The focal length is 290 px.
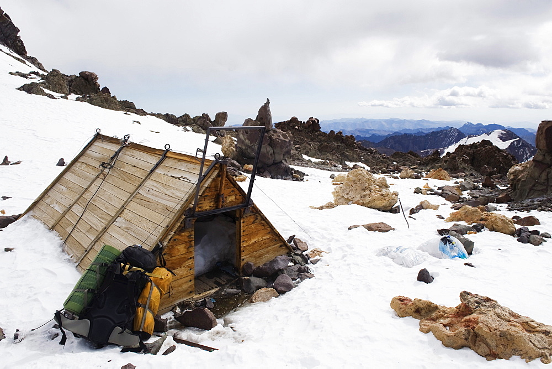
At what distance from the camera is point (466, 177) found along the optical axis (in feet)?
86.5

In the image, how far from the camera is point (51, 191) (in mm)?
7996

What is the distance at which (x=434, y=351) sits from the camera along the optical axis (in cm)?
374

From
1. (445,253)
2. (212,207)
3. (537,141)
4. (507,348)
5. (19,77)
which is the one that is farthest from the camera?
(19,77)

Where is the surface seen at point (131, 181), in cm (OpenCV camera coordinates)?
(-322, -6, 648)

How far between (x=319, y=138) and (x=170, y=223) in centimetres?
4958

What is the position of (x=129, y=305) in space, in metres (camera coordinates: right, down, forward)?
(-2.02, 1.66, 4.01)

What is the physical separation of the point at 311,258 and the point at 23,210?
8407 millimetres

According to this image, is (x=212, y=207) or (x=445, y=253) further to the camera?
(x=445, y=253)

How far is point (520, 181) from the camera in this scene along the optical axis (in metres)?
15.2

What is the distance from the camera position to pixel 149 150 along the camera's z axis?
6844 millimetres

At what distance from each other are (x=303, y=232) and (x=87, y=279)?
611 centimetres

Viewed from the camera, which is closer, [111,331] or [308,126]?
[111,331]

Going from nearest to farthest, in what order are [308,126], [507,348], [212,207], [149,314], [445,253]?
1. [507,348]
2. [149,314]
3. [212,207]
4. [445,253]
5. [308,126]

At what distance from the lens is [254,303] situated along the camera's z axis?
577 centimetres

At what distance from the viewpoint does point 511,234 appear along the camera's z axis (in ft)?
27.6

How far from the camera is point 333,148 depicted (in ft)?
151

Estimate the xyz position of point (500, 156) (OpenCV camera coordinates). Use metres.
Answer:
(26.90, -3.31, 34.94)

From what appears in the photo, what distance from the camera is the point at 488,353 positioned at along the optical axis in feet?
11.4

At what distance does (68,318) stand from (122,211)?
7.85 feet

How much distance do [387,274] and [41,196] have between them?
903 cm

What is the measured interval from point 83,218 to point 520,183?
19.0 metres

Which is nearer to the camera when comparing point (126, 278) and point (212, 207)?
point (126, 278)
